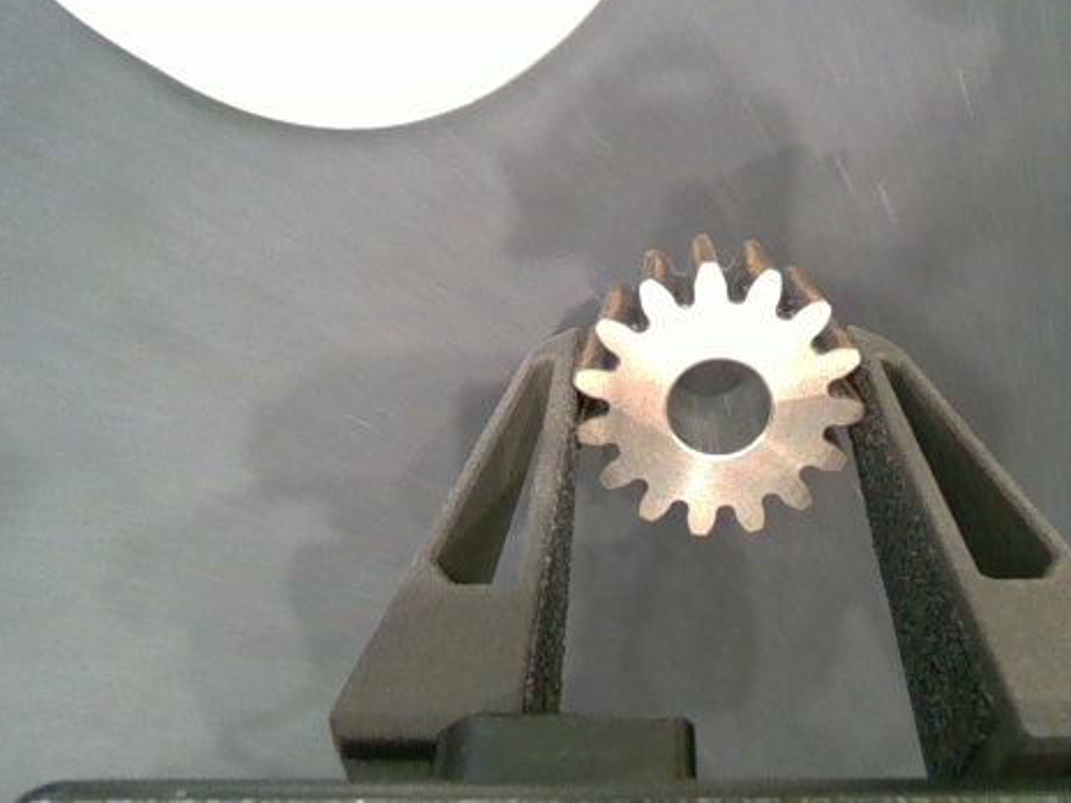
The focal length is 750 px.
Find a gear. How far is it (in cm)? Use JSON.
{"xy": [797, 351], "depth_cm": 10.2}
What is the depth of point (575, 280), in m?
0.163
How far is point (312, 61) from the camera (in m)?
0.147
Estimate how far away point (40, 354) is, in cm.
17.6
